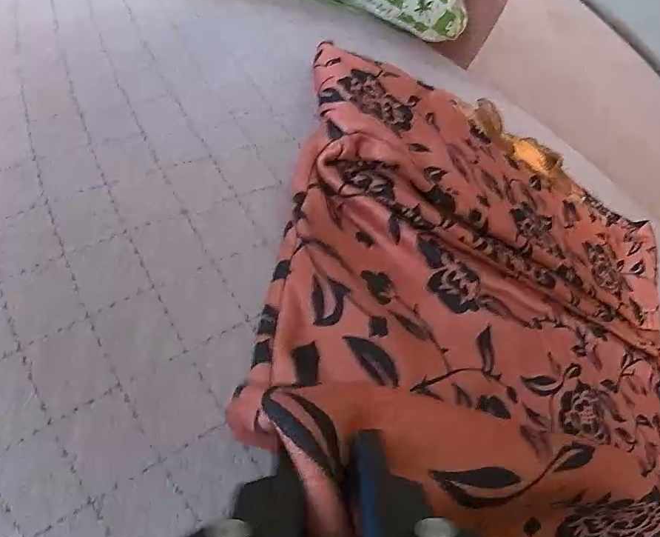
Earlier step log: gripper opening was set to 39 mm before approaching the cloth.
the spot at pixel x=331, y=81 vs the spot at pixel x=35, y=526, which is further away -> spot at pixel x=331, y=81
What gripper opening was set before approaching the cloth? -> The gripper opening was set to 39 mm.
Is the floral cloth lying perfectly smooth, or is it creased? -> Creased, with folds
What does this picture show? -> A gripper is at a piece of salmon-coloured fabric with a dark floral print, lying on a pale surface with a stitched grid pattern.
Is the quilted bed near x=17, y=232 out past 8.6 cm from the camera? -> Yes.
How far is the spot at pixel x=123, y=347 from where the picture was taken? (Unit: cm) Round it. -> 18
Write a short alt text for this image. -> Floral fabric on a pale quilted surface, with gripper jaws at the bottom edge.
